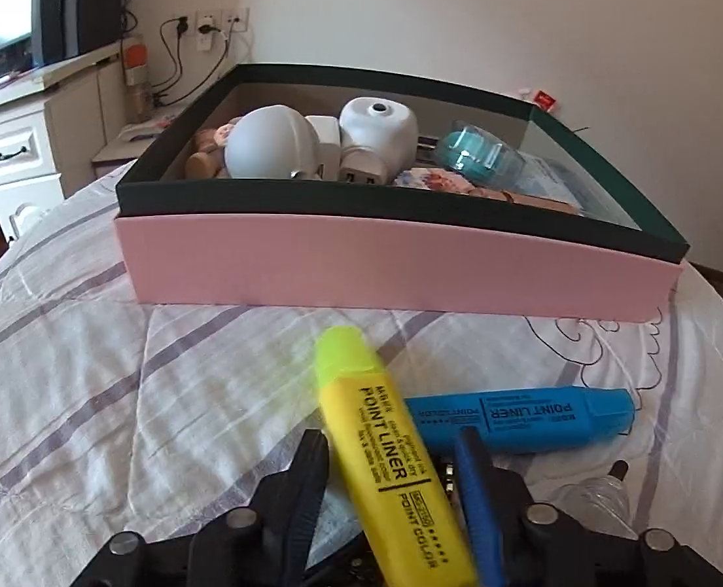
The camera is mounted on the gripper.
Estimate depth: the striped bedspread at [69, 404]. 12.0 centimeters.
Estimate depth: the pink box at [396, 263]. 16.5 centimeters.
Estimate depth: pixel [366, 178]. 23.2 centimeters.
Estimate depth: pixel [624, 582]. 5.2 centimeters.
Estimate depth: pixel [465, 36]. 111.7 centimeters.
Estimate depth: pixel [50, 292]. 15.9 centimeters.
